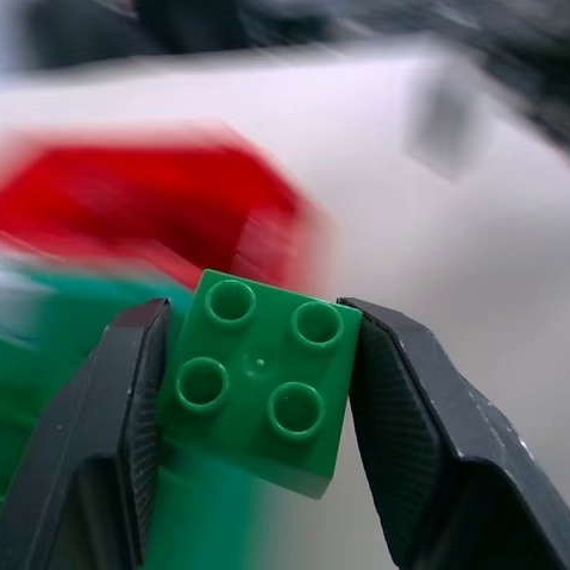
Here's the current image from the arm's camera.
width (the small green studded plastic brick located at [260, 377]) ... 32 millimeters
